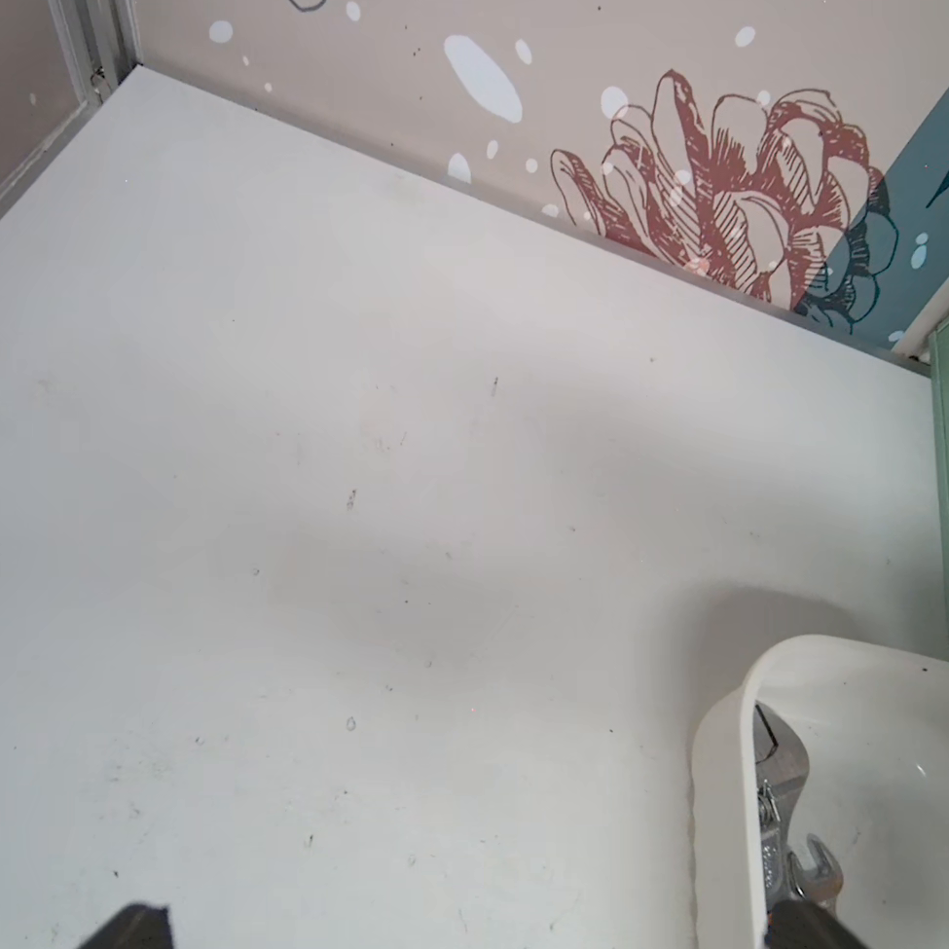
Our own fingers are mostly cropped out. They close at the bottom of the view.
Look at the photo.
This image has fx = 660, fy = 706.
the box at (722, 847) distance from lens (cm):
27
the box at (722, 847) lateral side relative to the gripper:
right
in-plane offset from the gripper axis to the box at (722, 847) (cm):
right by 10; down by 14
